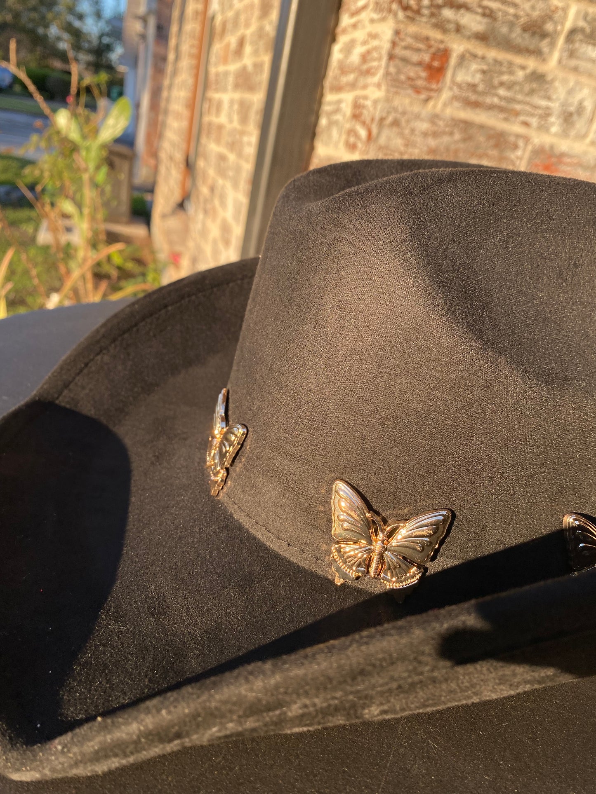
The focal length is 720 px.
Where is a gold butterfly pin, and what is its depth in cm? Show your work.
Position in the image: (380, 542)
Edge pixels: (331, 530), (433, 551)
Span in pixels = √((433 − 331)² + (551 − 530)²) = 104 px
Real span ≈ 3.4 cm
Depth = focal length × real span / span in pixels = 720 × 3.4 / 104 = 23.5 cm
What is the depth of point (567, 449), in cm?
22.4
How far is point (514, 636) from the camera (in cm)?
18.2
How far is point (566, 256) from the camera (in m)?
0.26
